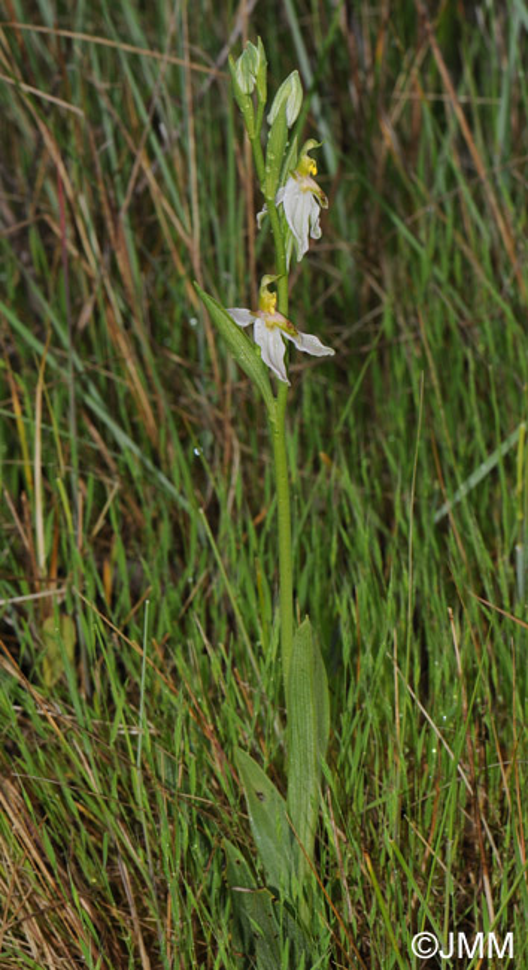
Seen from the camera, the orchid plant @ <302, 643> lies at a depth of 431 mm.
Relative to the camera, the green stem @ <282, 432> sits at a depth of 437 mm.
Measured from the camera, the lance-shaped leaf @ <308, 736> is 443 mm away.
The depth of the white flower @ <302, 203> is 426 mm.
The segment joining the white flower @ <302, 203> and the green stem @ <282, 432> has a length of 64 mm.
Pixel <208, 779> is at a depth of 499 mm.
